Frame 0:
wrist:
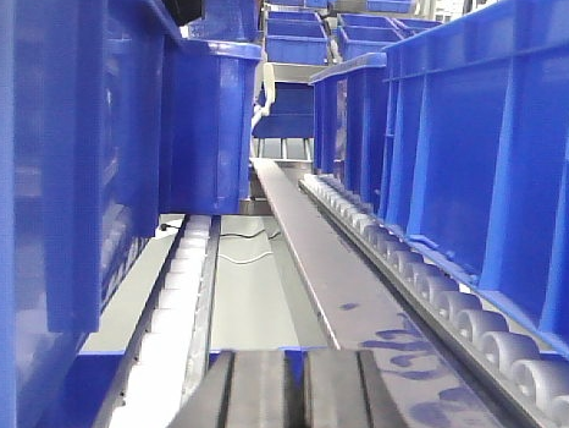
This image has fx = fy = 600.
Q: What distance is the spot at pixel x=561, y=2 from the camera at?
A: 262mm
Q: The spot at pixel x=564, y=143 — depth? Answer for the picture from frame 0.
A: 262mm
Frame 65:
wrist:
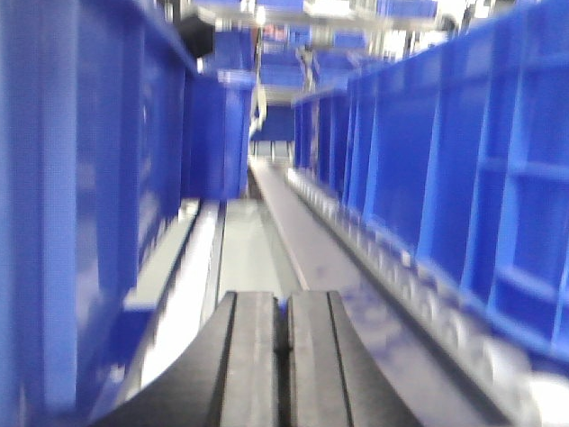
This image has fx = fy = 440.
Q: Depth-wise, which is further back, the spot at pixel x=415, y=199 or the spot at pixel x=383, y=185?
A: the spot at pixel x=383, y=185
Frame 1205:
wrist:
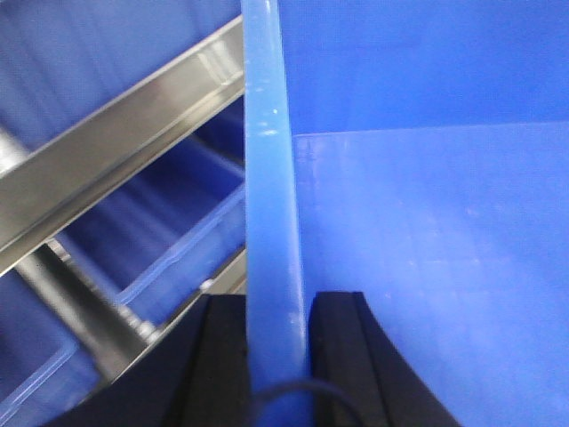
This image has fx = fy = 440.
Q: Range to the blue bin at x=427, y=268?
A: 283mm
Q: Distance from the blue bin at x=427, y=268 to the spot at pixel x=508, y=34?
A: 160mm
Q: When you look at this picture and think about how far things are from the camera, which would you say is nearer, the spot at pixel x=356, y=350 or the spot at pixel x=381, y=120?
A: the spot at pixel x=356, y=350
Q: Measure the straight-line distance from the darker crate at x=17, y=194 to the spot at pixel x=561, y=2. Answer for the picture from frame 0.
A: 230mm
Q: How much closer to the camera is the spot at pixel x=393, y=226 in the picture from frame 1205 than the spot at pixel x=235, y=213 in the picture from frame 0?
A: 359mm
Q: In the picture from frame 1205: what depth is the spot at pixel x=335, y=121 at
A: 323mm
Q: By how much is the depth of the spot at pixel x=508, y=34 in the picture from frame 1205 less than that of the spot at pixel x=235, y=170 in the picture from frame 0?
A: 341mm
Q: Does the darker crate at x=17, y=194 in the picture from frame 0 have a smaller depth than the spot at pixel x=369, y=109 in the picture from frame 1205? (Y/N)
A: Y
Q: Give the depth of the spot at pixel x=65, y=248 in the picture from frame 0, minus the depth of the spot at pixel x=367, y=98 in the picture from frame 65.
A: -212mm
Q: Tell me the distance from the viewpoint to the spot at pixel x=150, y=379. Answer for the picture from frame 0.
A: 283mm
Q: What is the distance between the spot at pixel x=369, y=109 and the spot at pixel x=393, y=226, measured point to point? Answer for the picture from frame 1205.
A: 82mm
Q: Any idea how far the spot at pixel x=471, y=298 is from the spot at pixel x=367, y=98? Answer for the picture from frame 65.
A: 238mm
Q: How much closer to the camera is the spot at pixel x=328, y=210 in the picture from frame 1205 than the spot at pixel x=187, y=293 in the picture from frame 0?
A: 79mm
